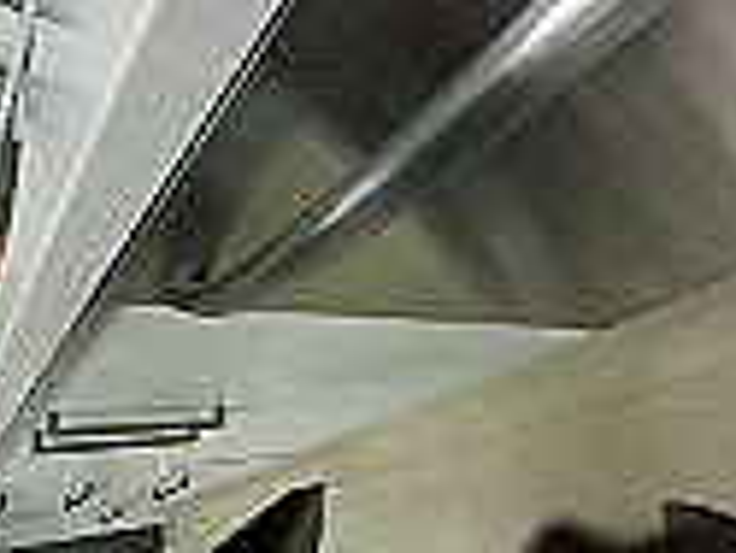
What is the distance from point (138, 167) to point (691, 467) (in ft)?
2.880

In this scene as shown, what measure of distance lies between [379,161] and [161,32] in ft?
0.298

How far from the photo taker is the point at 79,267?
1.141 ft

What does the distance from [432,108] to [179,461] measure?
1.257 metres

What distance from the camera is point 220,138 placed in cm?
25.7

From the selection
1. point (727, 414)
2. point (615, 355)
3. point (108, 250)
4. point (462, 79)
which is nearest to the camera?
point (462, 79)

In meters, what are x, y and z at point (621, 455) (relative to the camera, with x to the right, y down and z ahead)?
(0.431, 0.307, 0.874)

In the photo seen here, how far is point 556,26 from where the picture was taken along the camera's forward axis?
0.154 metres

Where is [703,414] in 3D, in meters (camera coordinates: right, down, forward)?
(0.520, 0.215, 0.786)

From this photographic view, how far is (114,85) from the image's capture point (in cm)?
21.9

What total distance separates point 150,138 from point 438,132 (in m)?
0.138

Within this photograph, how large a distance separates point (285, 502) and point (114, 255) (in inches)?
9.29

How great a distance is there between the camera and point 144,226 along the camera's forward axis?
1.036ft

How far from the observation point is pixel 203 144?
0.855ft

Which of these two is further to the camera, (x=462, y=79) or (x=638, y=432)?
(x=638, y=432)

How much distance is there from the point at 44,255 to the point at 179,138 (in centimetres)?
13.8

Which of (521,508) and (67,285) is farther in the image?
(521,508)

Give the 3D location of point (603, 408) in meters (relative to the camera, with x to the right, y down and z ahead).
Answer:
(0.416, 0.235, 0.910)

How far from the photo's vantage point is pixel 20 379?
1.701 ft

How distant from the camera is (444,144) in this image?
0.628 feet

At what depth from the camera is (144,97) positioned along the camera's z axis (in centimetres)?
22.7

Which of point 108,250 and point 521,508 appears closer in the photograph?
point 108,250

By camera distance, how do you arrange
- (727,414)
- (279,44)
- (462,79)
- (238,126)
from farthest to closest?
1. (727,414)
2. (238,126)
3. (279,44)
4. (462,79)
